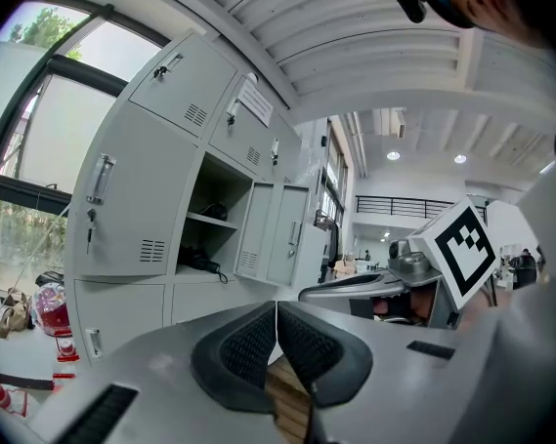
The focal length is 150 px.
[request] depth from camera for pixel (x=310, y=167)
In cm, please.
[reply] Depth: 120.9 cm.
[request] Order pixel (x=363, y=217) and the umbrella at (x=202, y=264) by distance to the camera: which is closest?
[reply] The umbrella at (x=202, y=264).
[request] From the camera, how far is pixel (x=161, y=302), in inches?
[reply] Somewhere near 13.3 in.
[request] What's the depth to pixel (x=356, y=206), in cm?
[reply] Estimated at 652.0 cm.
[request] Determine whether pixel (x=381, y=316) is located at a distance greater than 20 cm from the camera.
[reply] No
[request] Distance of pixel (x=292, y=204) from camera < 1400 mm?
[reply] Yes
